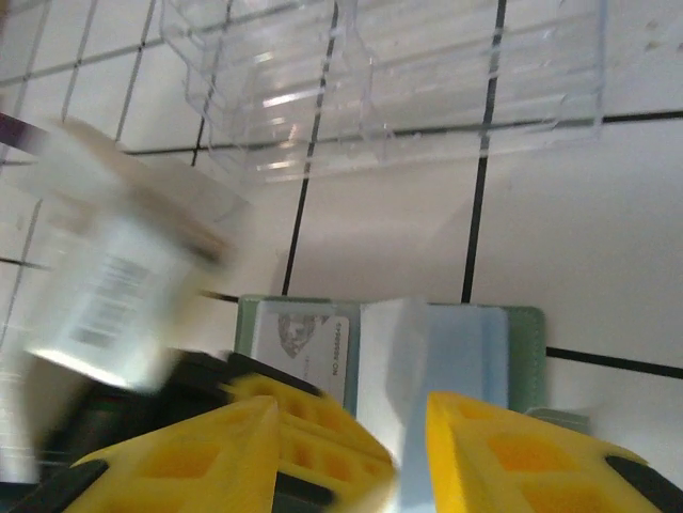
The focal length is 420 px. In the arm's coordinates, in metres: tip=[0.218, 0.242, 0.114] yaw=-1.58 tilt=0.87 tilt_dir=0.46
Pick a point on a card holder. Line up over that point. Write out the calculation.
Card holder: pixel (522, 321)
Where the gripper would land: (464, 398)
Offset right in the image ~ 0.027 m
Offset up in the image ~ 0.031 m
Image right, in the arm's axes = (cos(yaw), sin(yaw)) = (cos(-1.58), sin(-1.58)) = (-0.009, -1.000)
Image up, in the arm's axes = (-sin(yaw), cos(yaw)) = (1.000, -0.009)
Move = offset right * image right + offset up * image up = 0.027 * (-0.009, -1.000) + 0.031 * (1.000, -0.009) = (0.031, -0.027) m
Goal = tip + move = (0.218, 0.242) + (0.031, -0.027) = (0.249, 0.215) m
Distance to move = sqrt(0.031**2 + (-0.027)**2) = 0.041 m
Lined up already (within 0.02 m)? 0.041 >= 0.02, so no
